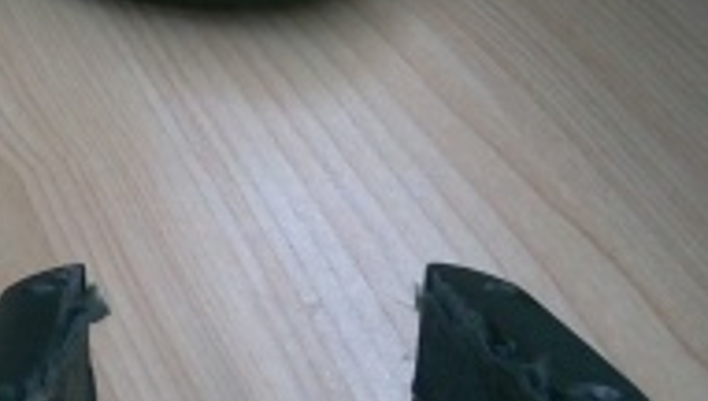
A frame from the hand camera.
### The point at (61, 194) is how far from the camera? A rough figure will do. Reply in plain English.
Roughly 20 centimetres from the viewpoint.

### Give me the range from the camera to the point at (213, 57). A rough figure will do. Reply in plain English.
23 centimetres, roughly.

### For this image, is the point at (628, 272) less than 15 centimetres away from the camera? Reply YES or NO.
NO.

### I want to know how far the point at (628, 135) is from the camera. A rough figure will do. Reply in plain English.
The camera is 22 centimetres from the point at (628, 135).

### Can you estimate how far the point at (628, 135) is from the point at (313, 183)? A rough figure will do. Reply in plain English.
I get 8 centimetres.

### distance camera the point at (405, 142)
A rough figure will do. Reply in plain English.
The camera is 22 centimetres from the point at (405, 142).

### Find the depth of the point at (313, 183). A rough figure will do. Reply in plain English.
Somewhere near 21 centimetres.

